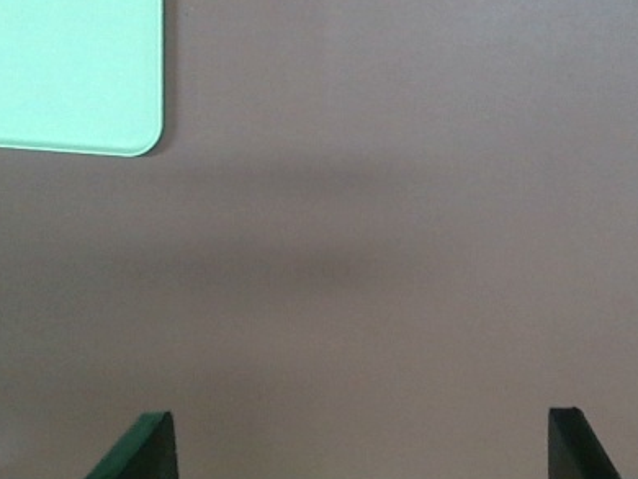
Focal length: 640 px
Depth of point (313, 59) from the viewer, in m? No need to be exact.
Approximately 0.60m.
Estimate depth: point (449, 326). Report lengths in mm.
Approximately 641mm.
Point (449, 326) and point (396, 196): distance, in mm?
Approximately 143mm.
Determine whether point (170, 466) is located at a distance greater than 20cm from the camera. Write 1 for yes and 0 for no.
0
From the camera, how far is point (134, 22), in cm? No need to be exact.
Approximately 62cm.
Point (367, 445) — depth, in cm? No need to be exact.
Approximately 69cm.
